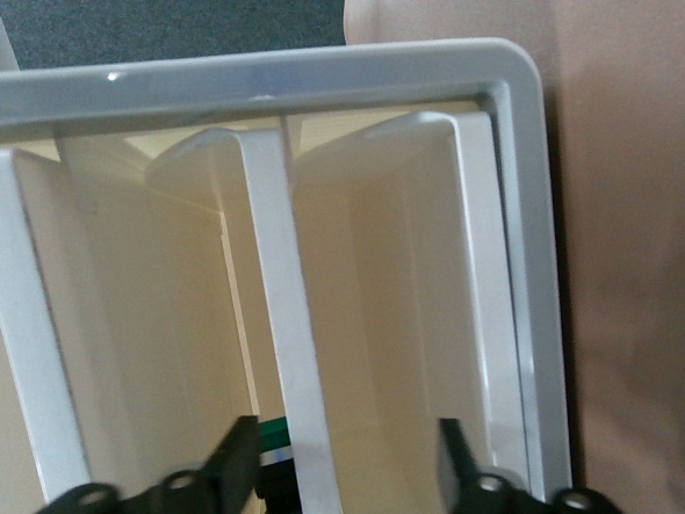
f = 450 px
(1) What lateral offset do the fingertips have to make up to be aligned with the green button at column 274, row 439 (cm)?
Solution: 3.0 centimeters left
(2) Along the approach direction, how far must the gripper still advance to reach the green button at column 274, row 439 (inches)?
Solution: 0.5 inches
